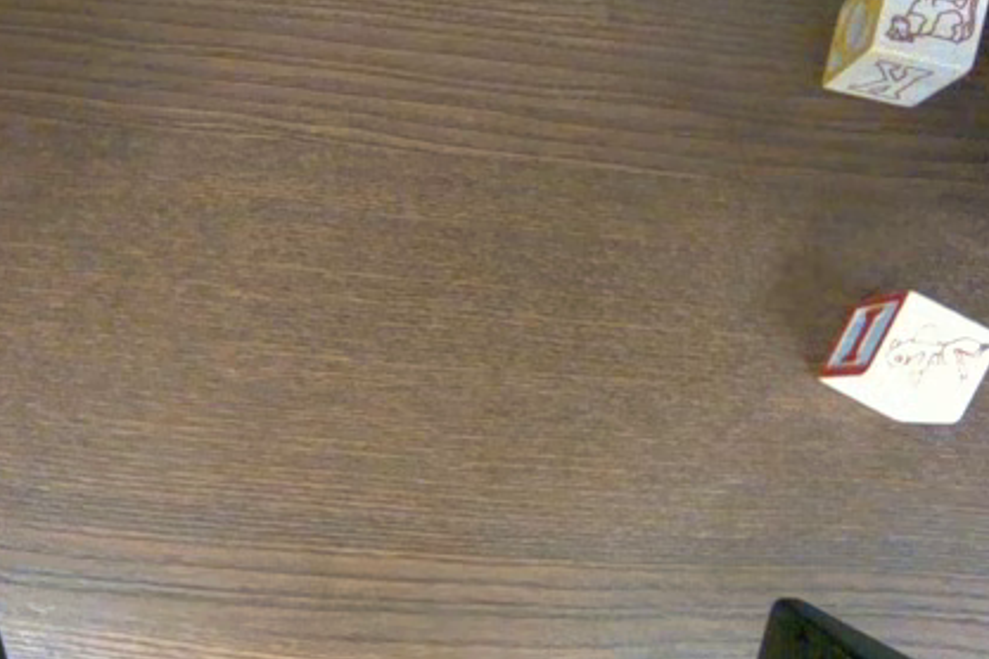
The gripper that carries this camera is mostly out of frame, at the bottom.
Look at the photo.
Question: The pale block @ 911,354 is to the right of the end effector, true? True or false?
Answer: true

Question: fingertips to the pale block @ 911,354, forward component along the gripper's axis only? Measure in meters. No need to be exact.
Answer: 0.14m

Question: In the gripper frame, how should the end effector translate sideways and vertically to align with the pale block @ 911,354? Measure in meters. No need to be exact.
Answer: right by 0.16m, down by 0.02m

